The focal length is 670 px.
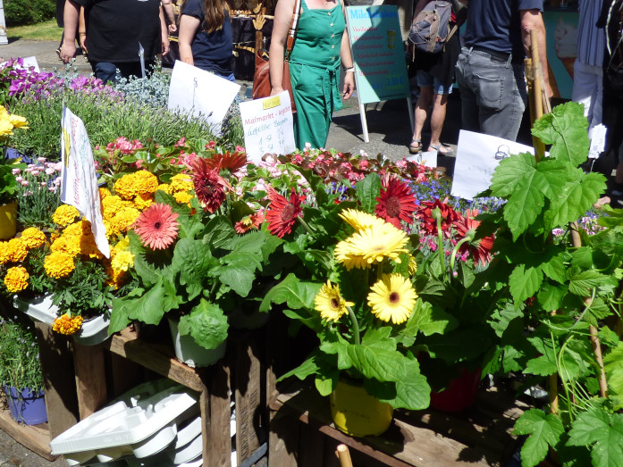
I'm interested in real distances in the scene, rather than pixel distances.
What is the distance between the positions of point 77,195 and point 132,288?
12.7 inches

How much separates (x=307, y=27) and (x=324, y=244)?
7.09 ft

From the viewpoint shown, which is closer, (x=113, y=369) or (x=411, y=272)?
(x=411, y=272)

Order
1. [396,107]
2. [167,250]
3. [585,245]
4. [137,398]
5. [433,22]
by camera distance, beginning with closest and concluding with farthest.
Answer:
[585,245]
[167,250]
[137,398]
[433,22]
[396,107]

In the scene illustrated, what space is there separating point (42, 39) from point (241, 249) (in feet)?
45.0

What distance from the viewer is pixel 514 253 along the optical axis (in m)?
1.20

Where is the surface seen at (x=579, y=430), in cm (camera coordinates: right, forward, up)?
(44, 118, -32)

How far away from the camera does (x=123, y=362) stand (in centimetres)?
214

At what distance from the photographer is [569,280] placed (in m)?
1.23

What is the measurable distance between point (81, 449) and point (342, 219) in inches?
40.5

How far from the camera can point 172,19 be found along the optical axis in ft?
17.1

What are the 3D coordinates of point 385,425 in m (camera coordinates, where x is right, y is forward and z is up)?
(0.16, 1.50, -0.41)

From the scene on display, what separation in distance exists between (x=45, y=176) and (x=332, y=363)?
1.47 meters

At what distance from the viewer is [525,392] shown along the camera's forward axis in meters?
1.73

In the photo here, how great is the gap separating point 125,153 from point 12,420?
3.90 ft

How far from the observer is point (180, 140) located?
2.63 metres

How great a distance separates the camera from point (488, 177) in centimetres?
181

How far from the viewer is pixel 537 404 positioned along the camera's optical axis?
1685mm

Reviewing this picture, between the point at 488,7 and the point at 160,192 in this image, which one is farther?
the point at 488,7

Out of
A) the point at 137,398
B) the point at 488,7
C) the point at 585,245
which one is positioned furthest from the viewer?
the point at 488,7

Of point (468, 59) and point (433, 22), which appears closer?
point (468, 59)

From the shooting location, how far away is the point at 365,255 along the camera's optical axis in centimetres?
132

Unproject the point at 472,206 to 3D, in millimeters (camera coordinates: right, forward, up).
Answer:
(430, 1844, 75)
